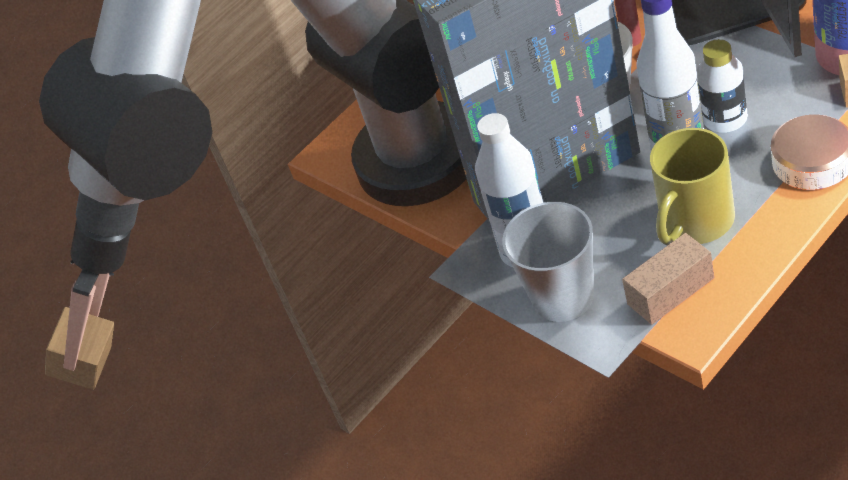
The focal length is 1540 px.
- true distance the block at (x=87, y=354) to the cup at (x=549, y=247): 48 cm.
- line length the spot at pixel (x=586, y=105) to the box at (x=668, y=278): 22 cm.
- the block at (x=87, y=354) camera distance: 156 cm.
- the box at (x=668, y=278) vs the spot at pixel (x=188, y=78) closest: The box at (x=668, y=278).
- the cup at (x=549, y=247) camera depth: 160 cm.
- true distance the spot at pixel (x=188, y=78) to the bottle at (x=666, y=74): 59 cm.
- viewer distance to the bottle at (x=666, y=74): 158 cm.
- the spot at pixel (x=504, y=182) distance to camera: 155 cm.
